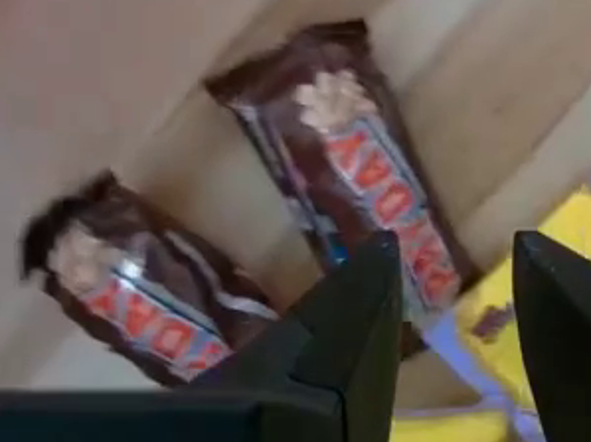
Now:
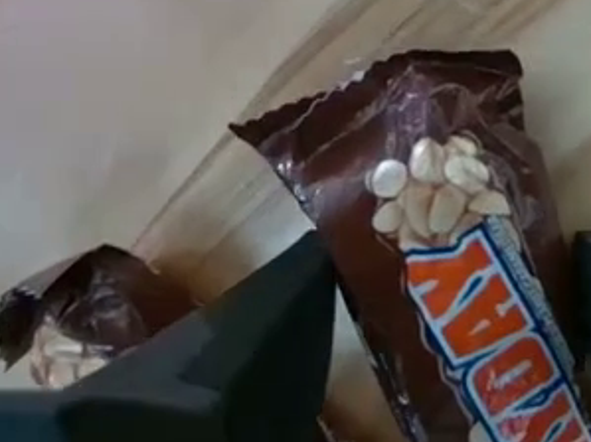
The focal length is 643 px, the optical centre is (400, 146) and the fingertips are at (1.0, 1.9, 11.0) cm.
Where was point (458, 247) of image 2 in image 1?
[352, 130]
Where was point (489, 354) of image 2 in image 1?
[378, 189]
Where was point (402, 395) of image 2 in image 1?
[321, 220]
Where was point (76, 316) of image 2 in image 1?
[95, 219]
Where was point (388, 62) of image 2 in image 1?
[298, 32]
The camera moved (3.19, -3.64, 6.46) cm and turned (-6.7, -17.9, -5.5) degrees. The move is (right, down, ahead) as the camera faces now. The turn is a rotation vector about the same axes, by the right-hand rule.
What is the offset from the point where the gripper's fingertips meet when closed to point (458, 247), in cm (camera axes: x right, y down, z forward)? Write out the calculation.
In image 1: (352, 130)
Lens distortion: small
With the camera's turn undone = (352, 130) rotated by (6.7, 17.9, 5.5) degrees = (562, 57)
Shift in y = 57 - 247 = -190 px
Pixels from centre = 57 - 146 = -89 px
Depth = (focal length * move down - pixels from centre * move ahead) / shift = (643 * (-3.64) - (-89) * 6.46) / (-190) = (-2340.52 - (-574.94)) / (-190) = -1765.58 / (-190) = 9.3 cm
Right of the camera = (x - centre x) * depth / focal length = (458 - 400) * 9.3 / 643 = 0.8 cm
Down from the camera = (y - centre y) * depth / focal length = (247 - 146) * 9.3 / 643 = 1.5 cm
From the fingertips = (right, down, depth) - fingertips = (0.8, 1.5, 9.3) - (1.0, 1.9, 11.0) = (-0.2, -0.4, -1.7) cm
Is that point where the fingertips would close? yes
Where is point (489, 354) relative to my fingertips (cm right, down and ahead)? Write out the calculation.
In image 1: (378, 189)
Lens distortion: small
With the camera's turn undone = (378, 189) rotated by (6.7, 17.9, 5.5) degrees = (583, 121)
Shift in y = 121 - 354 = -233 px
Pixels from centre = 121 - 146 = -25 px
Depth = (focal length * move down - pixels from centre * move ahead) / shift = (643 * (-3.64) - (-25) * 6.46) / (-233) = (-2340.52 - (-161.5)) / (-233) = -2179.02 / (-233) = 9.4 cm
Right of the camera = (x - centre x) * depth / focal length = (489 - 400) * 9.4 / 643 = 1.3 cm
Down from the camera = (y - centre y) * depth / focal length = (354 - 146) * 9.4 / 643 = 3.0 cm
From the fingertips = (right, down, depth) - fingertips = (1.3, 3.0, 9.4) - (1.0, 1.9, 11.0) = (0.3, 1.1, -1.6) cm
Is that point where the fingertips would close? yes
